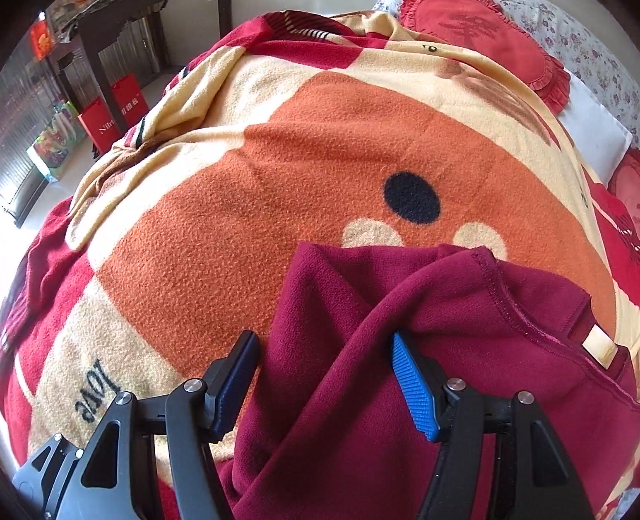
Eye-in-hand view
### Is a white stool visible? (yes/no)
No.

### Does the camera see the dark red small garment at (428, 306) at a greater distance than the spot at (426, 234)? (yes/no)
No.

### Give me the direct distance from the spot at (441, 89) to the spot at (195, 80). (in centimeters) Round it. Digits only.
22

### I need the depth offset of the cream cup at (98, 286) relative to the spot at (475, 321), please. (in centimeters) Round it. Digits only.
No cream cup visible.

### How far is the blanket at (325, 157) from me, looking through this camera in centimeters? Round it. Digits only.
15

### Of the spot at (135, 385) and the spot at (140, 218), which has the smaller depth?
spot at (135, 385)

